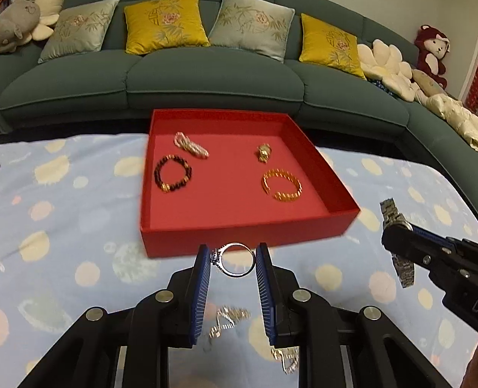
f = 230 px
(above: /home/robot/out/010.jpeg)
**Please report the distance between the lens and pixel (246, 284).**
~21.9 centimeters

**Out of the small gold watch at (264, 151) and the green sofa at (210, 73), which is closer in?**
the small gold watch

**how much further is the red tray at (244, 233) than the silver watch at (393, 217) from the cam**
~8.1 centimeters

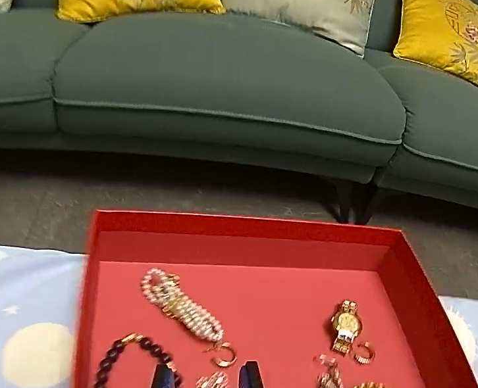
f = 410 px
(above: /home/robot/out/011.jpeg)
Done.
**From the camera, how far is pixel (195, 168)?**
~112.3 centimeters

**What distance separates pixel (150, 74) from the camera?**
~72.5 centimeters

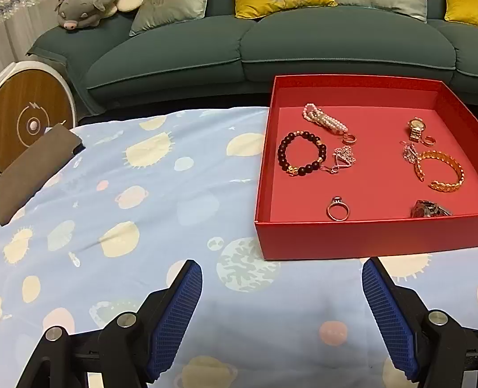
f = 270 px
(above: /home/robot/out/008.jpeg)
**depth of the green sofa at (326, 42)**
~70.9 centimeters

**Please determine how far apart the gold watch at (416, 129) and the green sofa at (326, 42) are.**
~58.0 centimeters

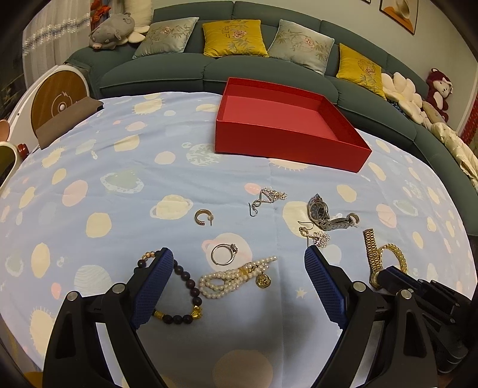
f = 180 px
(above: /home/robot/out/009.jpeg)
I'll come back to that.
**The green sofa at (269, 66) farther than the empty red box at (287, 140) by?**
~56.3 centimeters

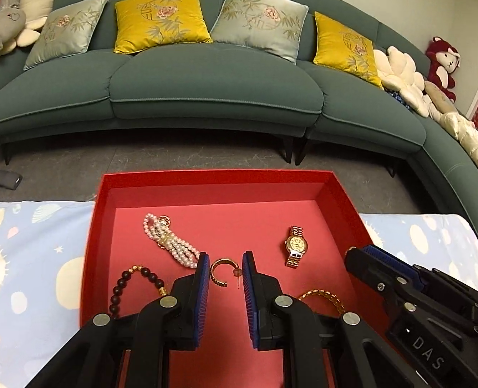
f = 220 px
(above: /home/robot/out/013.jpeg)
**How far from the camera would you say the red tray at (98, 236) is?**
~14.7 centimeters

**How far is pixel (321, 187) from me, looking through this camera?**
~25.1 centimeters

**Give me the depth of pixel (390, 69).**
~96.9 centimeters

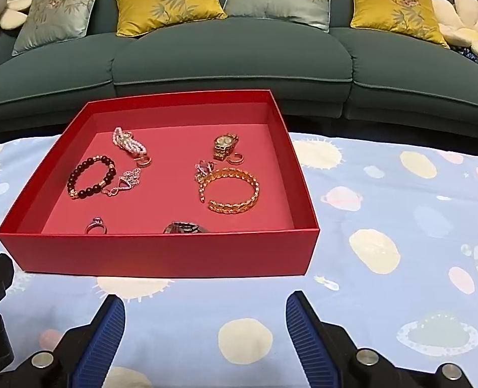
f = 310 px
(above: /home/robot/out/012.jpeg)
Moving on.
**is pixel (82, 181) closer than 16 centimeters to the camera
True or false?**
false

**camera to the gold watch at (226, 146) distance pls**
~33.8 centimeters

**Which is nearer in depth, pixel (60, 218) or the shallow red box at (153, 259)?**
the shallow red box at (153, 259)

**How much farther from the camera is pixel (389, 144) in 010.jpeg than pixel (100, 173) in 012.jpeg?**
91.3 centimeters

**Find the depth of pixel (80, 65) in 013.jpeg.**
~55.1 centimeters

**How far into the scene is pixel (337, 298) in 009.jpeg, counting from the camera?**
~6.9 centimeters

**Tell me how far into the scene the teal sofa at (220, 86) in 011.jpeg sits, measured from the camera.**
~74.2 centimeters

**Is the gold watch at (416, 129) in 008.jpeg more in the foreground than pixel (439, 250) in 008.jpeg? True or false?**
false

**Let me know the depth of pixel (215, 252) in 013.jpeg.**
~19.8 centimeters

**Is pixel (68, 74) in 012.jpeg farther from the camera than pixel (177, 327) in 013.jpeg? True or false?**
true

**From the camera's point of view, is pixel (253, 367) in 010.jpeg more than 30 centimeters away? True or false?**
false

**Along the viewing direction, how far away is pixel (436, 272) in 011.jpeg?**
~98.0 centimeters

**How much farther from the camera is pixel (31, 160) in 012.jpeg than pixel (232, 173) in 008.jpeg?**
5.6 centimeters

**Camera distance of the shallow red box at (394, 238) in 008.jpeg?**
~17.1 centimeters

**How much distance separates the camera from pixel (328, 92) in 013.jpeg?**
~69.7 centimeters

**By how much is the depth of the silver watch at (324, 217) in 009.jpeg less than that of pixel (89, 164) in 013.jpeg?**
57.4 centimeters

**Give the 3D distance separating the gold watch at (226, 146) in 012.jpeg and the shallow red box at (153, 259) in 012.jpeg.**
~17.1 centimeters

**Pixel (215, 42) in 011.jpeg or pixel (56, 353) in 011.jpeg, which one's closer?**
pixel (56, 353) in 011.jpeg

